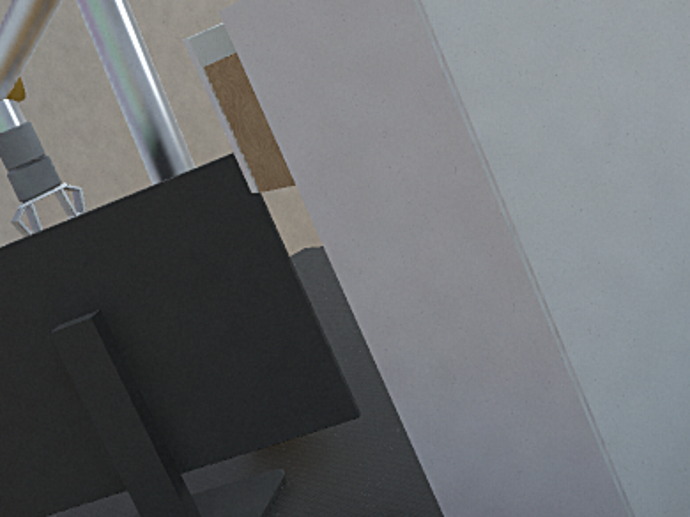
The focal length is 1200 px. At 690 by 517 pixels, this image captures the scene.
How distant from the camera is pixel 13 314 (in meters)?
1.348

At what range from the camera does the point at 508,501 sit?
1049mm

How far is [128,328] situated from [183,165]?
0.825 feet

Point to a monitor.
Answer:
(122, 367)

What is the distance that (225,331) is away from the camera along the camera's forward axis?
129.3cm

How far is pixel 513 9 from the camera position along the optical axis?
2.926 ft

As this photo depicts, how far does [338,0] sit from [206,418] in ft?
1.914

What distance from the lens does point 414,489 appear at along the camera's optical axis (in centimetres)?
123.9

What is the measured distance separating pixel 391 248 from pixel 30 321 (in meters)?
0.522

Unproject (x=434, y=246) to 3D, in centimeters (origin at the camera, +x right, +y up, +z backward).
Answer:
(7.1, 0.9, -96.0)

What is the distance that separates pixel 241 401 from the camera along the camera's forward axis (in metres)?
1.315

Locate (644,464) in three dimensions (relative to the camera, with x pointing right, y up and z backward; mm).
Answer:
(233, -160, -939)

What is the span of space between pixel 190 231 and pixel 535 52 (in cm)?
49.3

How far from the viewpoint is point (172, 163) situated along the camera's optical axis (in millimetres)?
1472

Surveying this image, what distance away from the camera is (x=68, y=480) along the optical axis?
1.401m
